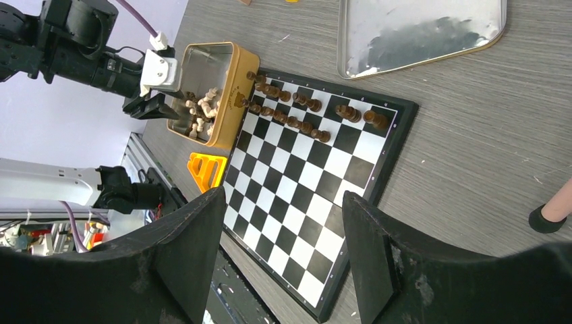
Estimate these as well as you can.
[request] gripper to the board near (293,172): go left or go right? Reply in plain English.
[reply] Hmm, right.
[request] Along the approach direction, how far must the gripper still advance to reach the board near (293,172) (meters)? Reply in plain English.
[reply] 0.170 meters ahead.
